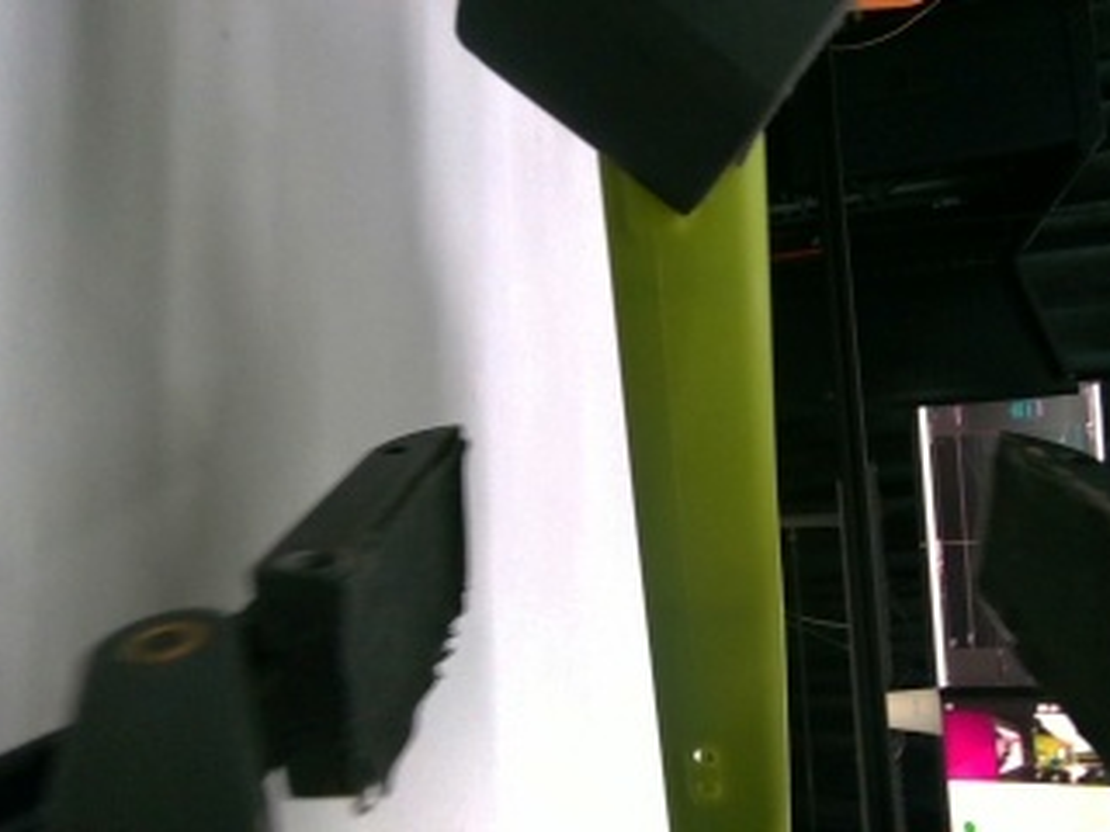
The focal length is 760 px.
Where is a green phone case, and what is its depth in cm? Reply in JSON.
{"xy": [692, 268], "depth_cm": 6.1}
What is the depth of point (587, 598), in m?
0.288
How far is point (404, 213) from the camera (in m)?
0.190
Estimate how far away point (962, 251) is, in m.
1.531
